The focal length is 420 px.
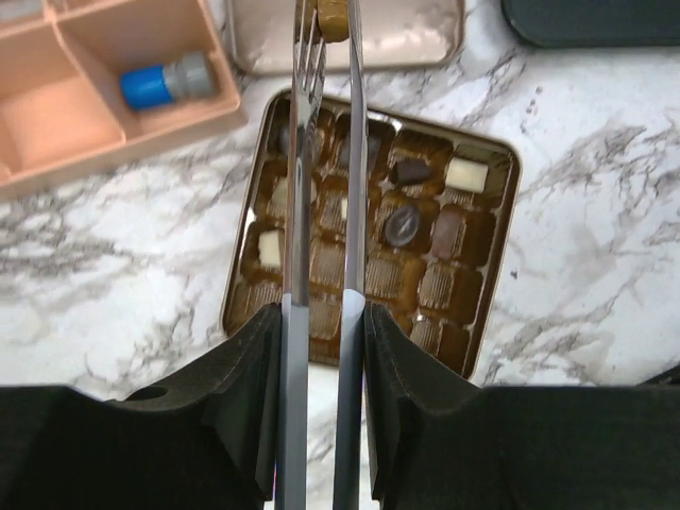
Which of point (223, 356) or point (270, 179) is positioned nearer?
point (223, 356)

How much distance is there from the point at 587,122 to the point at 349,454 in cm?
36.0

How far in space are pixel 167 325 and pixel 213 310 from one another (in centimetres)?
3.8

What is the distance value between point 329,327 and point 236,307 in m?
0.081

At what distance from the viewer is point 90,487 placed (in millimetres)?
35

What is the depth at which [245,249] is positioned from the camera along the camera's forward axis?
11.20 inches

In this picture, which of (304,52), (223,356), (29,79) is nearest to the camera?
(223,356)

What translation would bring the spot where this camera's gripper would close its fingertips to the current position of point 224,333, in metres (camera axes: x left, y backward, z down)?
(0.075, -0.136, 0.031)

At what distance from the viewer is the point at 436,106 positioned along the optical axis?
1.126ft

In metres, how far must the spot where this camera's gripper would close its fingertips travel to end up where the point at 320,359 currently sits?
0.151

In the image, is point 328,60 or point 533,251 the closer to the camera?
point 328,60

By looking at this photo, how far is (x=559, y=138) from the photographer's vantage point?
353 mm

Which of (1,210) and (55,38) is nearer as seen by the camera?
(55,38)

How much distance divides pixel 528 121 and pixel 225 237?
0.271 m

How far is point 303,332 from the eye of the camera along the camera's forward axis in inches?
4.98

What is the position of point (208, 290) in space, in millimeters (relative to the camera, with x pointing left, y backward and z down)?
(109, -335, 24)

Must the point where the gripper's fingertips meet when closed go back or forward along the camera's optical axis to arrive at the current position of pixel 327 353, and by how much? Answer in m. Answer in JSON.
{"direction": "forward", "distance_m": 0.147}

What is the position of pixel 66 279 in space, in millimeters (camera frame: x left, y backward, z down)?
(219, -326, 16)

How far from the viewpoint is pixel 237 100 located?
28.9 centimetres

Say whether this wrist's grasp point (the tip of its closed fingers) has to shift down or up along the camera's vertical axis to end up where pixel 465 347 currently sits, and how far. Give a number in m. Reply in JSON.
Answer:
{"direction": "down", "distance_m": 0.046}

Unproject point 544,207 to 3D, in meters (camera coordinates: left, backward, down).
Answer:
(-0.172, -0.355, -0.045)

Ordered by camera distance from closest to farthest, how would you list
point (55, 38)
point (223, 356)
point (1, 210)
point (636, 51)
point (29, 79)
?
point (223, 356)
point (55, 38)
point (29, 79)
point (1, 210)
point (636, 51)

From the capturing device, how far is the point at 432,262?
0.310 metres

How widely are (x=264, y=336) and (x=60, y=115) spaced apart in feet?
0.953

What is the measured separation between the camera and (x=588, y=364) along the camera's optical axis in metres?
0.365

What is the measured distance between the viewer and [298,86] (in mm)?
157

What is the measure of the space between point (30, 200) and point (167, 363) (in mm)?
166
